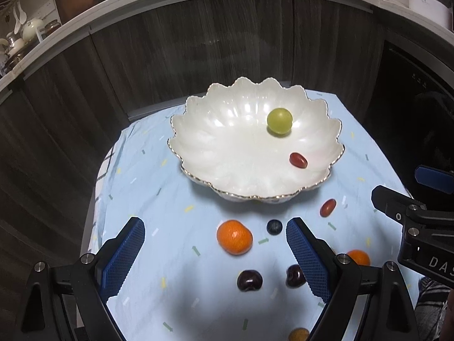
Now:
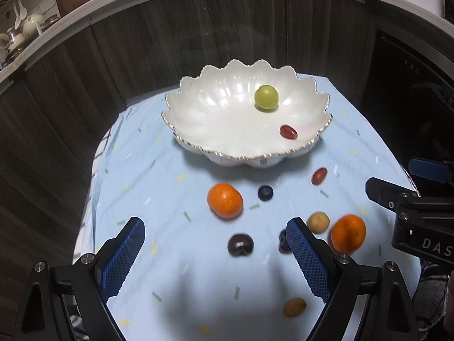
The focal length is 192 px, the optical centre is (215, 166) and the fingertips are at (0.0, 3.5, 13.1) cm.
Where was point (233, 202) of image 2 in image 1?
[243, 242]
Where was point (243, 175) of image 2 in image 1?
[252, 208]
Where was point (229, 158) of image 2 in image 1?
[240, 197]
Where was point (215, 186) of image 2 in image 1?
[225, 223]
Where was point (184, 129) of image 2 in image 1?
[190, 156]
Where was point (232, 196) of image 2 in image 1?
[243, 235]
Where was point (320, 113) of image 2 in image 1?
[331, 140]
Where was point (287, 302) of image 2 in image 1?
[291, 331]
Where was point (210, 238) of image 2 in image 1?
[220, 273]
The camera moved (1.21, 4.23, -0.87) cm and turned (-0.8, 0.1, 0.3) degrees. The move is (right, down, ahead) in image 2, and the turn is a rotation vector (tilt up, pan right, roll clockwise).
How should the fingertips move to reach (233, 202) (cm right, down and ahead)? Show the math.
In image 1: (243, 242)
Lens distortion: too large to triangulate
Estimated depth: about 21.7 cm
Right of the camera = (x - centre x) * depth / focal length = (233 - 215) * 21.7 / 192 = 2.0 cm
Down from the camera = (y - centre y) * depth / focal length = (202 - 166) * 21.7 / 192 = 4.1 cm
From the fingertips = (right, down, depth) - fingertips = (2.0, 4.1, 21.7) - (0.0, 3.5, 13.1) = (2.0, 0.6, 8.6) cm
Would closing now pinch that exact spot? no
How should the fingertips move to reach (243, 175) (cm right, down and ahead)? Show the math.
In image 1: (252, 208)
Lens distortion: small
With the camera's turn undone = (252, 208) rotated by (0.8, -0.1, -0.3) degrees = (252, 205)
Parallax in y = 205 - 175 = 30 px
Pixels from centre = 205 - 166 = 39 px
Depth = (focal length * move down - pixels from centre * move ahead) / parallax = (192 * 4.23 - 39 * (-0.87)) / 30 = (812.16 - (-33.93)) / 30 = 846.09 / 30 = 28.2 cm
Right of the camera = (x - centre x) * depth / focal length = (243 - 215) * 28.2 / 192 = 4.1 cm
Down from the camera = (y - centre y) * depth / focal length = (175 - 166) * 28.2 / 192 = 1.3 cm
From the fingertips = (right, down, depth) - fingertips = (4.1, 1.3, 28.2) - (0.0, 3.5, 13.1) = (4.1, -2.2, 15.1) cm
Would closing now pinch that exact spot? no
